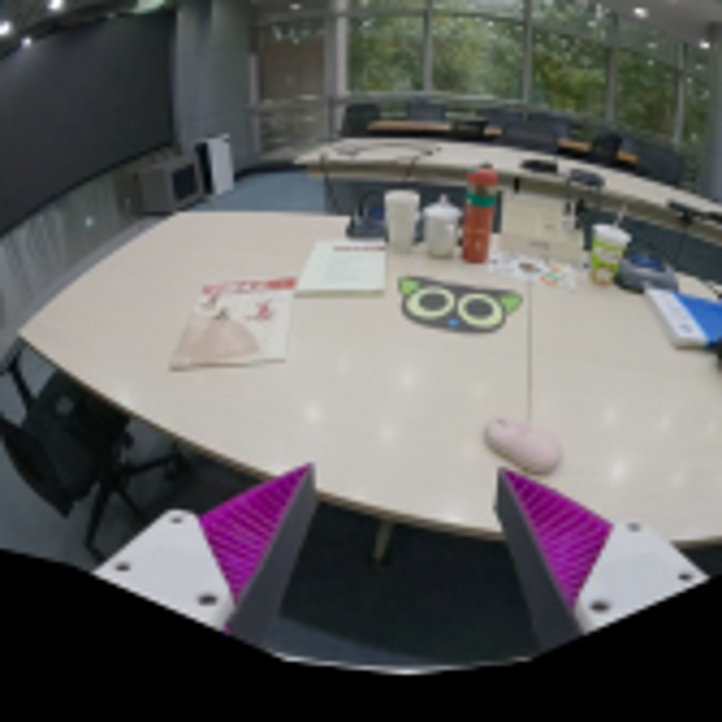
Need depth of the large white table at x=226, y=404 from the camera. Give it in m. Approximately 0.534 metres
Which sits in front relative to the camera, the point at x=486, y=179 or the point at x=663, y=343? The point at x=663, y=343
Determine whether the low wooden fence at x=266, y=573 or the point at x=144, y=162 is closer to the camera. I don't see a low wooden fence.
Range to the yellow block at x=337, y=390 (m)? I can't tell, because I don't see any yellow block.
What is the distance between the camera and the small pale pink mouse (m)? Approximately 0.422 metres
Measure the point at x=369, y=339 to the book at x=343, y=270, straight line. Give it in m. Approximately 0.241 metres
